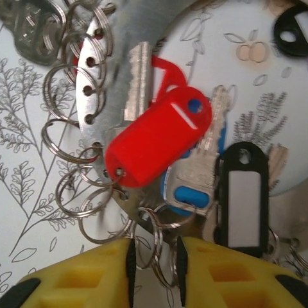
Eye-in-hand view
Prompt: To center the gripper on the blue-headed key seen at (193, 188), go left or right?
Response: Looks like right.

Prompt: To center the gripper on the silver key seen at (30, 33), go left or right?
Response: Looks like left.

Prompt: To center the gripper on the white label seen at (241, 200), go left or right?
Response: Looks like right.

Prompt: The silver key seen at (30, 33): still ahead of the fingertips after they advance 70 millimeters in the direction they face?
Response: No.

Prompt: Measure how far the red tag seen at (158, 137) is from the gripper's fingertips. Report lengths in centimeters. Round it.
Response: roughly 4 centimeters

